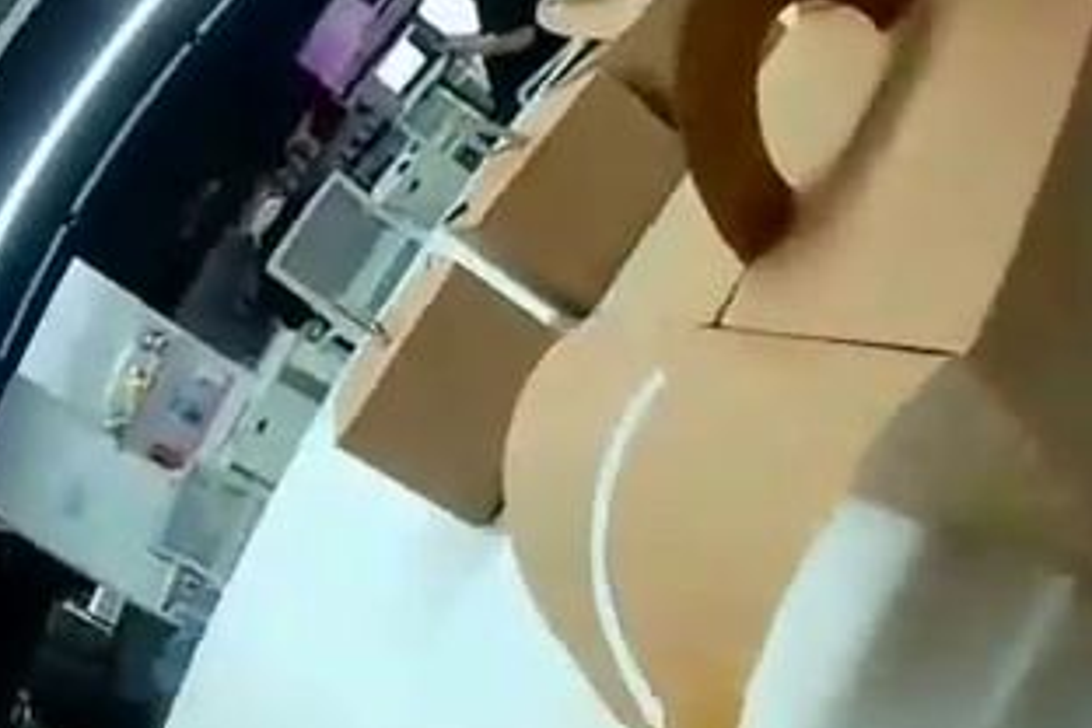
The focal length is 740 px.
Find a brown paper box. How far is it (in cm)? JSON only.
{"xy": [428, 393], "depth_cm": 31.5}
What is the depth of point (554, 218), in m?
0.329
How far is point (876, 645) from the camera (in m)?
0.158
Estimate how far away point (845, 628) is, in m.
0.167
